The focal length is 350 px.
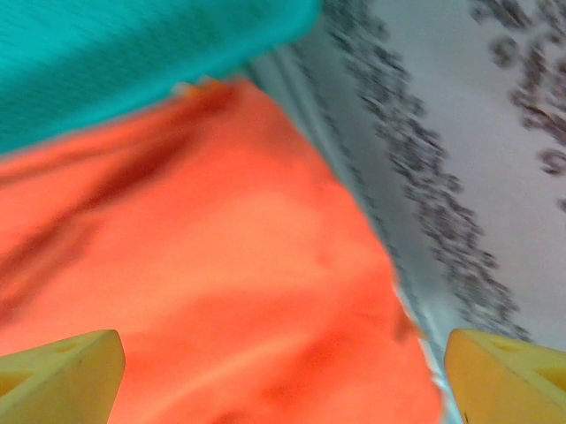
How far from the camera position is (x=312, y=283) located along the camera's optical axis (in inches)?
8.65

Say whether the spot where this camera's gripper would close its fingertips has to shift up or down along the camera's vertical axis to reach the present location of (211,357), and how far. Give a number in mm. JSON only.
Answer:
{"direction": "down", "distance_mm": 48}

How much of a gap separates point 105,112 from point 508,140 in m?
0.221

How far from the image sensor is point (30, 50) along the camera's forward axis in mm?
192

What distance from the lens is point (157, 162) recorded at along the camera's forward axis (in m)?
0.209

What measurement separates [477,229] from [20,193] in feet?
0.916

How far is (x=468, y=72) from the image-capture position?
186mm

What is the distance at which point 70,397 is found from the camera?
72 mm

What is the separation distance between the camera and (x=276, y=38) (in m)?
0.220

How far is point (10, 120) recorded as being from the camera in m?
0.190

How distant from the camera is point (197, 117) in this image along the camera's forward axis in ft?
0.700

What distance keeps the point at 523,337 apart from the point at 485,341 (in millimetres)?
211

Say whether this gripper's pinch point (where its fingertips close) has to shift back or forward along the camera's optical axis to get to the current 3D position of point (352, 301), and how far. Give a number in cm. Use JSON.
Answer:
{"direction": "forward", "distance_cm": 13.1}

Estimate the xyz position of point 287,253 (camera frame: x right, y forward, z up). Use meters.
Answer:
(0.003, 0.219, -0.023)

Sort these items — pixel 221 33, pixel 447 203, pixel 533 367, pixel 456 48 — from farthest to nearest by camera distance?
pixel 447 203
pixel 221 33
pixel 456 48
pixel 533 367

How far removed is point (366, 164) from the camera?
1.095ft

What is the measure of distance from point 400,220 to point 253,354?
190 millimetres

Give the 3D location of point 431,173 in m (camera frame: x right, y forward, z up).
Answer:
(0.108, 0.253, 0.031)

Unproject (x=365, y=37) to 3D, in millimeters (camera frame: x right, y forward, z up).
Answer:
(60, 250, 129)

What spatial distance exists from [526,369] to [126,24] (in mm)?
244

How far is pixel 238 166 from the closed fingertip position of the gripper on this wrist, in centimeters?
14.4

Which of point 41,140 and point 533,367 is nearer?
point 533,367

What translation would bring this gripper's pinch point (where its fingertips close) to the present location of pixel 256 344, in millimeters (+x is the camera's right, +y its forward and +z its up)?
(-17, 118, -43)

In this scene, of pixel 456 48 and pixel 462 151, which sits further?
pixel 462 151

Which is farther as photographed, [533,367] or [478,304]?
[478,304]

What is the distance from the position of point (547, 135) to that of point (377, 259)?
11.5 centimetres

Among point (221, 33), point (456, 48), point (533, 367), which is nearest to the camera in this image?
point (533, 367)
